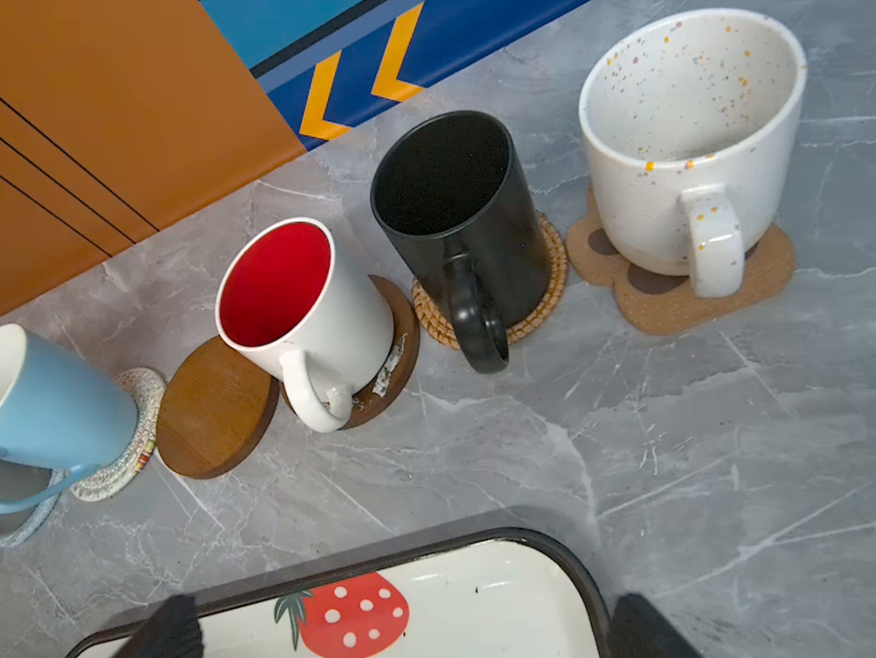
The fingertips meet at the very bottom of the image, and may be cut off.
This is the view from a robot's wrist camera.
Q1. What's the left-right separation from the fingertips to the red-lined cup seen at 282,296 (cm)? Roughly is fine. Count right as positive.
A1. -8

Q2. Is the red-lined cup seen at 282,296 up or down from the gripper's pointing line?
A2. down

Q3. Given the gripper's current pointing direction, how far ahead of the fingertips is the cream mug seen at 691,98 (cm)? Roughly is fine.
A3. 24

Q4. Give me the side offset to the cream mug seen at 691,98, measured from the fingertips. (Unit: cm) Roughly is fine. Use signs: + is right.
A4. 15

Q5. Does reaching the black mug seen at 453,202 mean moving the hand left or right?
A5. right

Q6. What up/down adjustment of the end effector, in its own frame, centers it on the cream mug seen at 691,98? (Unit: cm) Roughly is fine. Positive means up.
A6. 6

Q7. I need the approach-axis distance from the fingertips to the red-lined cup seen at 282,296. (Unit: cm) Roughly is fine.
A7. 25

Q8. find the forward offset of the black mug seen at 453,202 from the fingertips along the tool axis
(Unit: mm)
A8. 261

